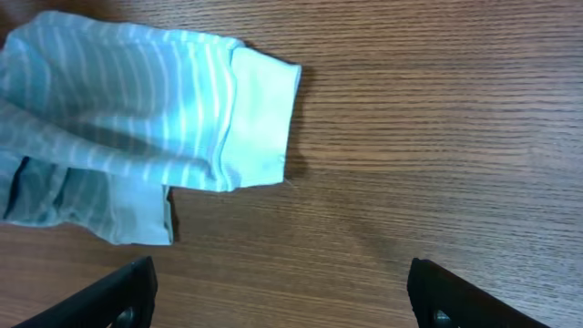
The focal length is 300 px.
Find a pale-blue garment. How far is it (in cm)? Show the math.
Pixel: (147, 108)
Opposite edges: (124, 243), (155, 28)
Span in pixels = √((155 - 124)² + (243 - 28)²) = 217 px
Real span ≈ 13.4 cm
Depth = focal length · real span / span in pixels = 300 · 13.4 / 217 = 18.5 cm
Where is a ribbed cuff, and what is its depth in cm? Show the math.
Pixel: (268, 77)
Opposite edges: (253, 185), (267, 56)
Span in pixels = √((267 - 253)² + (185 - 56)²) = 130 px
Real span ≈ 6.9 cm
Depth = focal length · real span / span in pixels = 300 · 6.9 / 130 = 15.9 cm
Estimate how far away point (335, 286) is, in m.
0.178
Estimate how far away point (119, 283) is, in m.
0.074
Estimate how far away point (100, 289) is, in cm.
6.9
